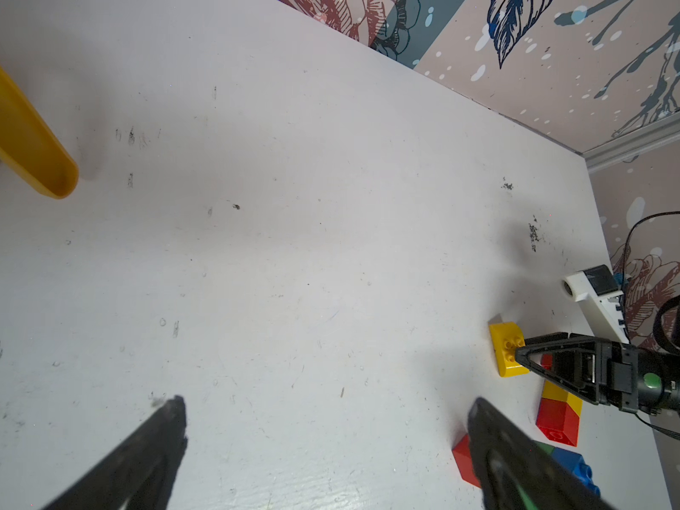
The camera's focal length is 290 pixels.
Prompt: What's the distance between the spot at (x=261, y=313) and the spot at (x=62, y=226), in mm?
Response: 157 mm.

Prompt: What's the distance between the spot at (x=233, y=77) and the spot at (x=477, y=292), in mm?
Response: 391 mm.

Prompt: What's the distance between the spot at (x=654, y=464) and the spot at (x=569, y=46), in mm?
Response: 699 mm.

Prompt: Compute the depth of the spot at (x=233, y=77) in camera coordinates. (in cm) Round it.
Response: 29 cm.

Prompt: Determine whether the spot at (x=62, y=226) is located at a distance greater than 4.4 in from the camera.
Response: Yes.

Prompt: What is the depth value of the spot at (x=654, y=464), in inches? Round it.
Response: 22 in.

